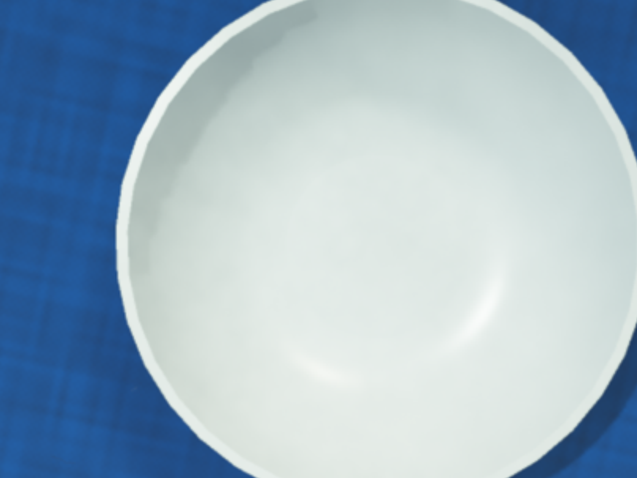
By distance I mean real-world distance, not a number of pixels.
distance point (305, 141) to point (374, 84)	3 centimeters.
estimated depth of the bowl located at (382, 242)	25 centimeters.
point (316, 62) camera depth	24 centimeters.
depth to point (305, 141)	25 centimeters.
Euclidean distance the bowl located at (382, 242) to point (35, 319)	12 centimeters.
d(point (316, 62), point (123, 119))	7 centimeters.
